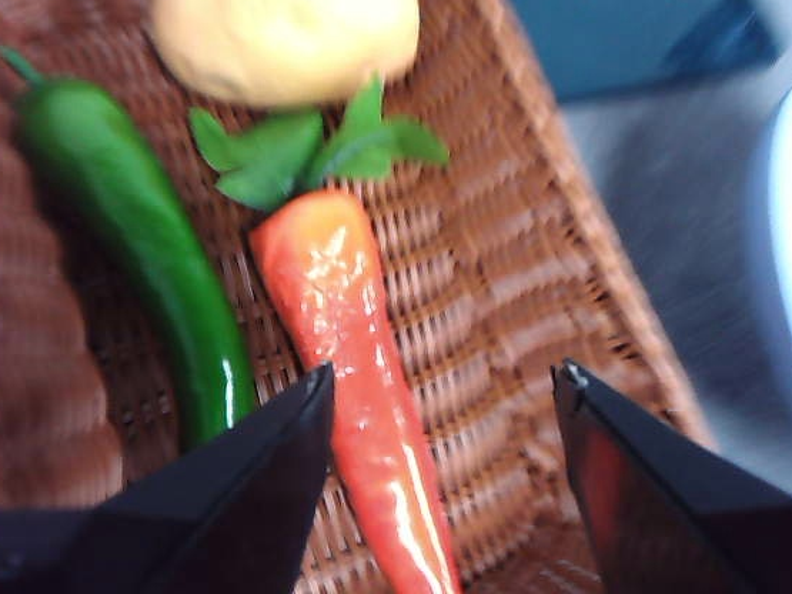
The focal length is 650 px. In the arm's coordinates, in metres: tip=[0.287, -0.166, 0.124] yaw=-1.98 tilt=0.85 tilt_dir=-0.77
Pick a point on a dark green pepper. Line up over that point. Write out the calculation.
Dark green pepper: pixel (130, 244)
Spot straight below the gripper: (330, 451)
Gap right in the picture ≈ -0.071 m
Gap up in the picture ≈ 0.052 m
Picture right, in the arm's axes = (cos(yaw), sin(yaw)) = (cos(-1.98), sin(-1.98)) = (-0.398, -0.917)
Picture up, in the arm's axes = (-sin(yaw), cos(yaw)) = (0.917, -0.398)
Move = gap right × picture right + gap up × picture up = -0.071 × (-0.398, -0.917) + 0.052 × (0.917, -0.398) = (0.076, 0.044) m
New position = tip + move = (0.287, -0.166) + (0.076, 0.044) = (0.363, -0.122) m
Length of the move = √(0.076² + 0.044²) = 0.088 m
Already lined up (within 0.02 m)? 0.088 ≥ 0.02, so no
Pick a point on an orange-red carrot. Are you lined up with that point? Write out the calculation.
Orange-red carrot: pixel (354, 367)
Spot straight below the gripper: (330, 451)
Gap right in the picture ≈ -0.002 m
Gap up in the picture ≈ 0.021 m
Picture right, in the arm's axes = (cos(yaw), sin(yaw)) = (cos(-1.98), sin(-1.98)) = (-0.398, -0.917)
Picture up, in the arm's axes = (-sin(yaw), cos(yaw)) = (0.917, -0.398)
Move = gap right × picture right + gap up × picture up = -0.002 × (-0.398, -0.917) + 0.021 × (0.917, -0.398) = (0.020, -0.007) m
New position = tip + move = (0.287, -0.166) + (0.020, -0.007) = (0.307, -0.173) m
Length of the move = √(0.020² + (-0.007)²) = 0.021 m
Lined up (within 0.02 m)? 0.021 ≥ 0.02, so no
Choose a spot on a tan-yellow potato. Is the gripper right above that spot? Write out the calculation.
Tan-yellow potato: pixel (286, 6)
Spot straight below the gripper: (330, 451)
Gap right in the picture ≈ -0.038 m
Gap up in the picture ≈ 0.130 m
Picture right, in the arm's axes = (cos(yaw), sin(yaw)) = (cos(-1.98), sin(-1.98)) = (-0.398, -0.917)
Picture up, in the arm's axes = (-sin(yaw), cos(yaw)) = (0.917, -0.398)
Move = gap right × picture right + gap up × picture up = -0.038 × (-0.398, -0.917) + 0.130 × (0.917, -0.398) = (0.134, -0.017) m
New position = tip + move = (0.287, -0.166) + (0.134, -0.017) = (0.421, -0.183) m
Length of the move = √(0.134² + (-0.017)²) = 0.135 m
Lined up (within 0.02 m)? 0.135 ≥ 0.02, so no
